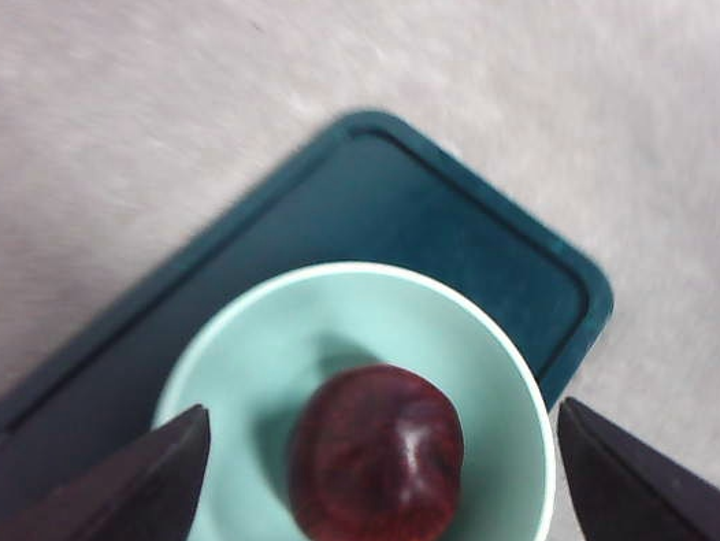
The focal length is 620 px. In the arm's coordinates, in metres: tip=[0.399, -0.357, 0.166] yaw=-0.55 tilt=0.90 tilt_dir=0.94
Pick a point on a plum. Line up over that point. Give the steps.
Plum: at (377, 481)
Spot straight below the gripper: (365, 495)
Gap right in the image: about 0.004 m
Gap up in the image: about 0.003 m
Image right, in the arm's axes = (cos(yaw), sin(yaw)) = (cos(-0.55), sin(-0.55)) = (0.853, -0.523)
Image up, in the arm's axes = (-sin(yaw), cos(yaw)) = (0.523, 0.853)
Move = gap right * image right + gap up * image up = 0.004 * (0.853, -0.523) + 0.003 * (0.523, 0.853) = (0.005, 0.000) m
New position = tip + move = (0.399, -0.357) + (0.005, 0.000) = (0.404, -0.357) m
Distance to move = sqrt(0.005^2 + 0.000^2) = 0.005 m
Already lined up (within 0.02 m)? 0.005 < 0.02, so yes
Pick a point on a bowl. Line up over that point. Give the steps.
Bowl: at (487, 392)
Spot straight below the gripper: (365, 495)
Gap right in the image: about 0.045 m
Gap up in the image: about 0.038 m
Image right, in the arm's axes = (cos(yaw), sin(yaw)) = (cos(-0.55), sin(-0.55)) = (0.853, -0.523)
Image up, in the arm's axes = (-sin(yaw), cos(yaw)) = (0.523, 0.853)
Move = gap right * image right + gap up * image up = 0.045 * (0.853, -0.523) + 0.038 * (0.523, 0.853) = (0.058, 0.009) m
New position = tip + move = (0.399, -0.357) + (0.058, 0.009) = (0.457, -0.348) m
Distance to move = sqrt(0.058^2 + 0.009^2) = 0.059 m
Already lined up (within 0.02 m)? 0.059 >= 0.02, so no
